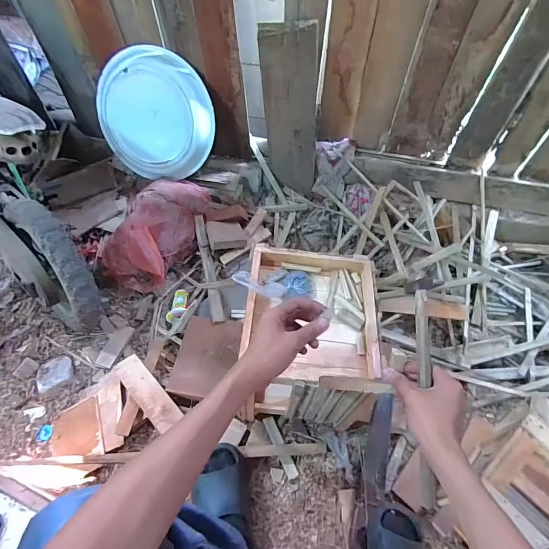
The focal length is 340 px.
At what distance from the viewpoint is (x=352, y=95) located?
3.434 feet

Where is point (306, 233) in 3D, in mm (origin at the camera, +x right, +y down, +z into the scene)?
(106, -135, 1134)

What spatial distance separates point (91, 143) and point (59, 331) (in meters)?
0.763

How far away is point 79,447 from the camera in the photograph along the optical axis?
757mm

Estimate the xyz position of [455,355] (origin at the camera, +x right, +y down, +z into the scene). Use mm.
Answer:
(461, 207, 865)

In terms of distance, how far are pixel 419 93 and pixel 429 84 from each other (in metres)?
0.033

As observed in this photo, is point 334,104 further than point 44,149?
No

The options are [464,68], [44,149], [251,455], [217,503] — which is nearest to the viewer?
[217,503]

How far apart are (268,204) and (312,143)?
0.252 metres

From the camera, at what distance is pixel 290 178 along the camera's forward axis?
121.9cm

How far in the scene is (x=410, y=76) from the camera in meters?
0.958

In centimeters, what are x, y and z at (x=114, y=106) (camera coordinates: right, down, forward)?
(-48.4, -50.8, 102.9)

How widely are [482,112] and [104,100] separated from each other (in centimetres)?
112.0

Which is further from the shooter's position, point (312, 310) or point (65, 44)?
point (65, 44)

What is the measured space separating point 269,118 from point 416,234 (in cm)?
56.5

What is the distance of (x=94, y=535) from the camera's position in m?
0.242

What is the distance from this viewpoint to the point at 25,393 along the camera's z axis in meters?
0.845

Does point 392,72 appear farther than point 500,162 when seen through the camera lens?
No

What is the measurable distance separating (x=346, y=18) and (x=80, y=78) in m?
0.856

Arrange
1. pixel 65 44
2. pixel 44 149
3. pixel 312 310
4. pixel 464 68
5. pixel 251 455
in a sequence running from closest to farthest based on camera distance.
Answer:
pixel 312 310
pixel 251 455
pixel 464 68
pixel 65 44
pixel 44 149

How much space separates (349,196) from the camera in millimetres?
1148

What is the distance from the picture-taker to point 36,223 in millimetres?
755

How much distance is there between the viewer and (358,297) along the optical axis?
65.8 centimetres
